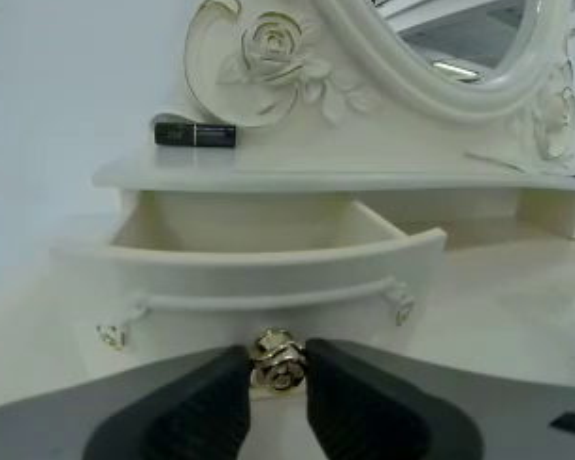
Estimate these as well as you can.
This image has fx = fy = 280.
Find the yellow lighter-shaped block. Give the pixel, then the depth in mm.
The camera can't see the yellow lighter-shaped block from here.
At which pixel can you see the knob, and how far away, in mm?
(276, 366), 106 millimeters
